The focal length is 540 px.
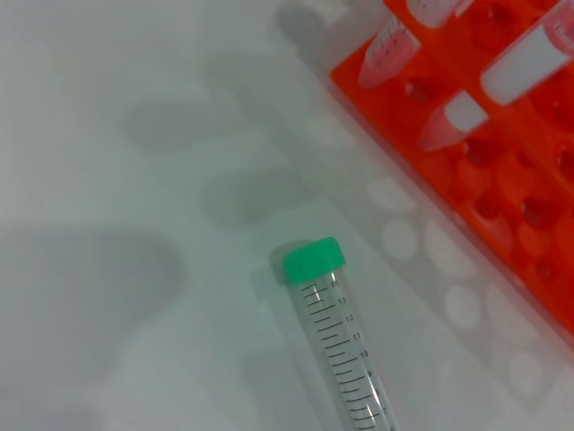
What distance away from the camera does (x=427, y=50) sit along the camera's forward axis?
0.597 feet

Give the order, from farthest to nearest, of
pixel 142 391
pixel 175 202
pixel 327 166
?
pixel 327 166
pixel 175 202
pixel 142 391

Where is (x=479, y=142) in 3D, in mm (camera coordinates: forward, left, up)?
(235, -84, 32)

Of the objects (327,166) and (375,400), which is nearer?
(375,400)

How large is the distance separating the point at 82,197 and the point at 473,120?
135mm

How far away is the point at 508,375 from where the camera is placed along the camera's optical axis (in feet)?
0.704

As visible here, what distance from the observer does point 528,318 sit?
8.89 inches

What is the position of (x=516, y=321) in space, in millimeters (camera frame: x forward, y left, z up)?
(224, -95, -42)

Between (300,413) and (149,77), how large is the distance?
5.09 inches

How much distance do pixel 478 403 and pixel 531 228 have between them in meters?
0.075

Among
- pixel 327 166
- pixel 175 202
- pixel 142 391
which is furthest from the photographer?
pixel 327 166

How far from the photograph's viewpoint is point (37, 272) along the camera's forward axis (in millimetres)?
168

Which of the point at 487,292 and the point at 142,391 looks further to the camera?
the point at 487,292

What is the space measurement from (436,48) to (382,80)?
37 mm

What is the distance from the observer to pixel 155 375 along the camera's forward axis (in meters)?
0.171

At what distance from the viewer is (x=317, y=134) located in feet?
0.715

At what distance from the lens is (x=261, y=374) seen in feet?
0.597

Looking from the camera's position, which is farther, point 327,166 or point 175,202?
point 327,166

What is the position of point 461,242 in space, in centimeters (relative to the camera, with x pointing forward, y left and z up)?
(22.6, -7.4, -1.0)

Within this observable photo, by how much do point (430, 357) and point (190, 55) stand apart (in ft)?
0.478

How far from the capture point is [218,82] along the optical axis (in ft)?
0.688

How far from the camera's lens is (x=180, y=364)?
17.4 cm
